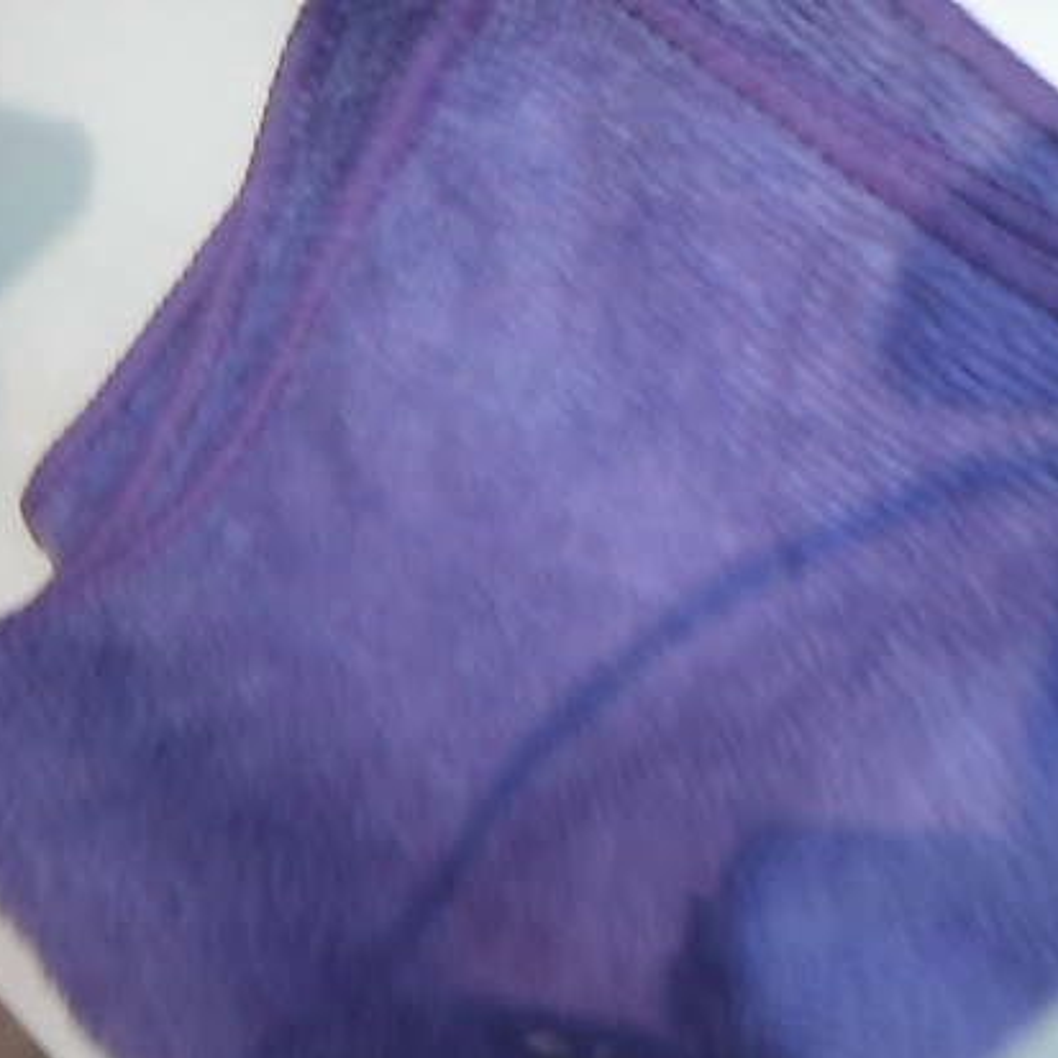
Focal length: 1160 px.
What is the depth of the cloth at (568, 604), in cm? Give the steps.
Real size ≈ 15.0 cm
Endpoints: (181, 282), (1049, 1004)
Apparent size = √((1049 - 181)² + (1004 - 282)²) = 1129 px
Depth = focal length · real size / apparent size = 1160 · 15.0 / 1129 = 15.4 cm
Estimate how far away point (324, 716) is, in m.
0.17
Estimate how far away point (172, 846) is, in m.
0.16
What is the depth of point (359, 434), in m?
0.16
